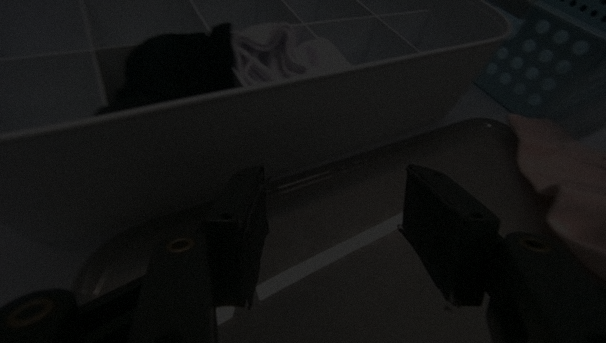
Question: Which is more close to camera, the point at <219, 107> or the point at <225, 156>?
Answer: the point at <219, 107>

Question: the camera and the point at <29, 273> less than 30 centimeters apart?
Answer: yes

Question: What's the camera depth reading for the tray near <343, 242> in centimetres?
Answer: about 17 centimeters

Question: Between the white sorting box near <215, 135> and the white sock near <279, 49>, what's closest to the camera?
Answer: the white sorting box

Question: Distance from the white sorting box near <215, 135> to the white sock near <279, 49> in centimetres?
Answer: about 7 centimeters

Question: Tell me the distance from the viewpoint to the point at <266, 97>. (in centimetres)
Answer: about 13 centimeters

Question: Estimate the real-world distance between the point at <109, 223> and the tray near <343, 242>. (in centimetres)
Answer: about 12 centimeters

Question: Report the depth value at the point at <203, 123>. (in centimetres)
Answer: about 12 centimeters

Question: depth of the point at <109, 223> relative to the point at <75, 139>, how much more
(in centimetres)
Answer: about 4 centimeters

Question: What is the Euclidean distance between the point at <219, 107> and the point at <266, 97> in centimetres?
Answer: about 2 centimeters

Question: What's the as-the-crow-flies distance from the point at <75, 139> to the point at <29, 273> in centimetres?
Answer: about 8 centimeters

